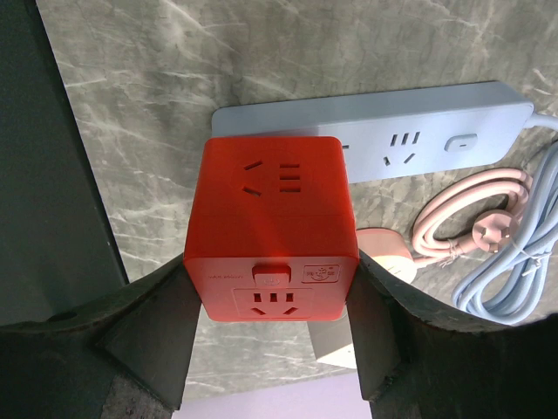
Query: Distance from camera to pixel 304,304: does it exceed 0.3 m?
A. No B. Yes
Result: A.
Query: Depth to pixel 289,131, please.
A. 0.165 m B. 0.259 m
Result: A.
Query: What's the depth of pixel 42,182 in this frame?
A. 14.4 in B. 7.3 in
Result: B.
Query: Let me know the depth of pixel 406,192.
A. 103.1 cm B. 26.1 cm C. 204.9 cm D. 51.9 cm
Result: B.
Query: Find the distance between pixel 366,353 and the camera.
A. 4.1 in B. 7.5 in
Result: A.
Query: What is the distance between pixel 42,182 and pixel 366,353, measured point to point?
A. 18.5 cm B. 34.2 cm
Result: A.
